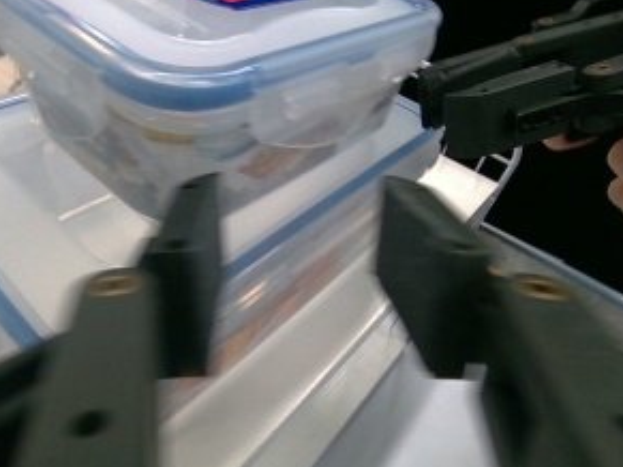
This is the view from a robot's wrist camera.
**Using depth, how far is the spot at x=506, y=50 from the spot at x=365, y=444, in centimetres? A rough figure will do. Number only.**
31

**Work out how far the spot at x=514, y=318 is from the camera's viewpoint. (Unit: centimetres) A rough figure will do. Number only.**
7

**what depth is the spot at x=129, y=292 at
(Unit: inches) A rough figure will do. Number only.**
3

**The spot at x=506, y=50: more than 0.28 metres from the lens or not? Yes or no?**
no

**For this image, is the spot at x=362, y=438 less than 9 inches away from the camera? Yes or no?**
no

